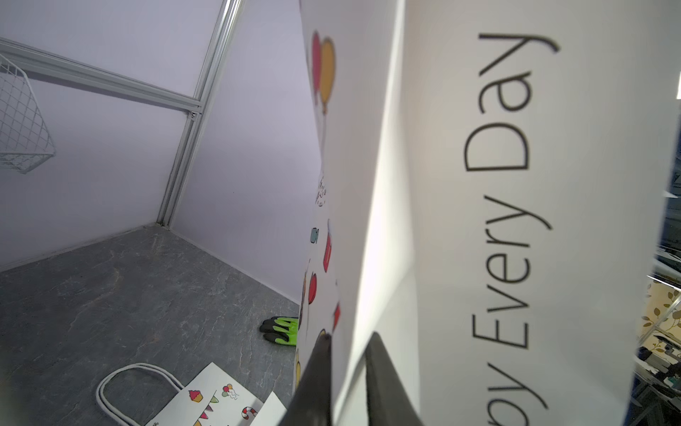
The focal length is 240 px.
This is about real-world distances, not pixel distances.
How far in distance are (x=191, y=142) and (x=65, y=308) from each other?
0.49m

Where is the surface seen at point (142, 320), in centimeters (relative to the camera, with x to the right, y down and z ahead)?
(-42.3, 21.7, 50.1)

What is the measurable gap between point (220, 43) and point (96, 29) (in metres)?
0.31

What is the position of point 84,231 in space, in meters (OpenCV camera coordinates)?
(-0.642, 0.050, 0.592)

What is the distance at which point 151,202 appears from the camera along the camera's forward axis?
2.463ft

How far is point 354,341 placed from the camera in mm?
76

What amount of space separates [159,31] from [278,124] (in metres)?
0.32

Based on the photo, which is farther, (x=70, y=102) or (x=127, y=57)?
(x=127, y=57)

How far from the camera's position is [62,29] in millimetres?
405

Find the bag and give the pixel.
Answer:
(442, 184)

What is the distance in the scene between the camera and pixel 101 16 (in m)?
0.45

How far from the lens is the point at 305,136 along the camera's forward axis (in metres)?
0.73

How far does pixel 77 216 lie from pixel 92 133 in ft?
0.64

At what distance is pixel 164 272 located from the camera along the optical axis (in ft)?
2.07

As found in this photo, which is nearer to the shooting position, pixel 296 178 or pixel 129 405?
pixel 129 405

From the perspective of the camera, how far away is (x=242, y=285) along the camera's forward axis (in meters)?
0.73

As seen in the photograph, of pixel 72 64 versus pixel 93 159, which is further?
pixel 93 159

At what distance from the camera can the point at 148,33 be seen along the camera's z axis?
1.746 ft
